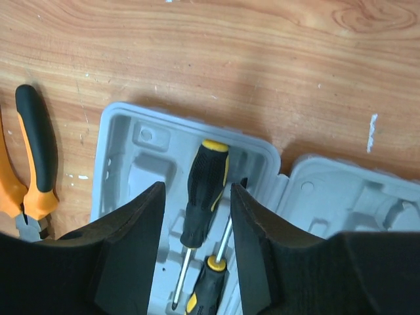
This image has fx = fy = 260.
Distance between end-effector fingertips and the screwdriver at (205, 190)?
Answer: 1.9 centimeters
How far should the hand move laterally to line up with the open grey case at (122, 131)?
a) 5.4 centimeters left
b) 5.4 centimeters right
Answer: a
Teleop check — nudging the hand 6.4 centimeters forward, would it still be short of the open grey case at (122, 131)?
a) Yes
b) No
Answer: b
